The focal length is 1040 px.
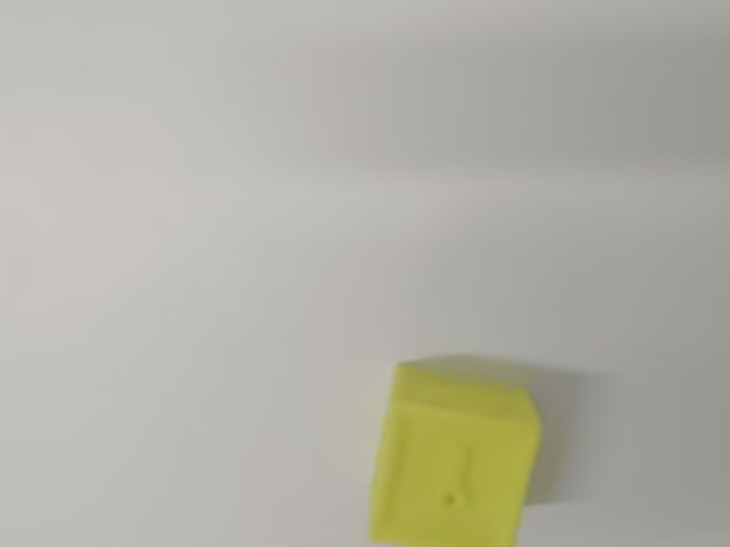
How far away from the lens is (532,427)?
36.2 cm

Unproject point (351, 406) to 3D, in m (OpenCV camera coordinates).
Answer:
(-0.005, 0.054, 0.415)

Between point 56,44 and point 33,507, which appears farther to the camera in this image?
point 33,507

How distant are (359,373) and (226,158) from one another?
98 mm

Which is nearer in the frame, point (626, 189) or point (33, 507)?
point (626, 189)

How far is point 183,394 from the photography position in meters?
0.417

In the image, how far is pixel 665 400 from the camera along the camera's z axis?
0.408 meters

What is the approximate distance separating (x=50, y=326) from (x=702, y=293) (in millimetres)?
255

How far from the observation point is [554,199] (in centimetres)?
39.6

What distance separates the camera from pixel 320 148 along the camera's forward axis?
397 mm

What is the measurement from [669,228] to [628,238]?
0.053 ft

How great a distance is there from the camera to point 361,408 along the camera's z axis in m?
0.415

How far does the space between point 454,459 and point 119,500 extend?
0.484ft

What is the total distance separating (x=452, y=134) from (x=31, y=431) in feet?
0.672

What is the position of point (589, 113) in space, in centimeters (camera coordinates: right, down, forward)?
(8.4, -6.0, 39.0)

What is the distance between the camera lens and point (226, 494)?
424 millimetres

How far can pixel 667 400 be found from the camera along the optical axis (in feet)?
1.339

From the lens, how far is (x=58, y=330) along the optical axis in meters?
0.415

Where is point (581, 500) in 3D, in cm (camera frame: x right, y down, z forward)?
(8.9, 9.3, 41.7)

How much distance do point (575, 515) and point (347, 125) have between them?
0.182m

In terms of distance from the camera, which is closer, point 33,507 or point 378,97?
point 378,97
